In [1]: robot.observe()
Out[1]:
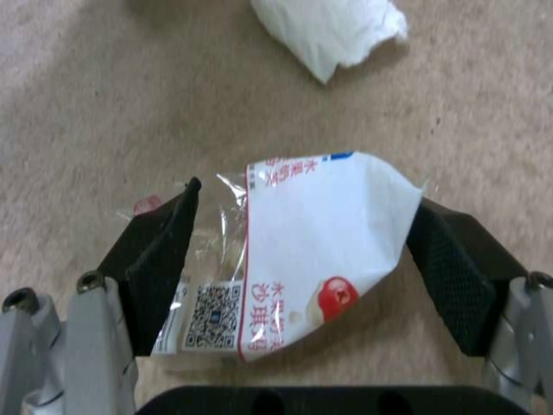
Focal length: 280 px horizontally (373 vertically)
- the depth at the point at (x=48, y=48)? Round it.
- 11 in
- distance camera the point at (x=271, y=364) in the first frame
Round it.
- 5 in
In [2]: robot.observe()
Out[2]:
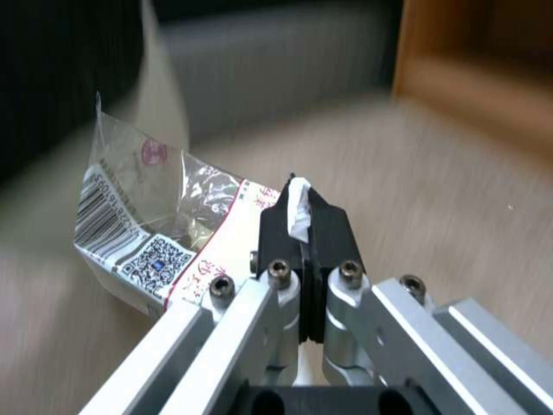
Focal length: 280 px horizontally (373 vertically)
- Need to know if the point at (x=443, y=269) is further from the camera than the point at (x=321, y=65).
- nope
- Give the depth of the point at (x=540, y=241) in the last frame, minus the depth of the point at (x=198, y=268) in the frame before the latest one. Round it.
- 10 in
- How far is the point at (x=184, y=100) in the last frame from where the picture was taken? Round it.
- 21 in
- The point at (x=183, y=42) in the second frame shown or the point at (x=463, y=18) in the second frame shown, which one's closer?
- the point at (x=183, y=42) in the second frame shown
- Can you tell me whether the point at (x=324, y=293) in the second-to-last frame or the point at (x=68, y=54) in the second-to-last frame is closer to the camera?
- the point at (x=324, y=293) in the second-to-last frame
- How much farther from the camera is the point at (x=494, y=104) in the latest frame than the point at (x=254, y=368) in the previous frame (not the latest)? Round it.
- 17 in
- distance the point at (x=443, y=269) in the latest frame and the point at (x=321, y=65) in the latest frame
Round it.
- 17 in
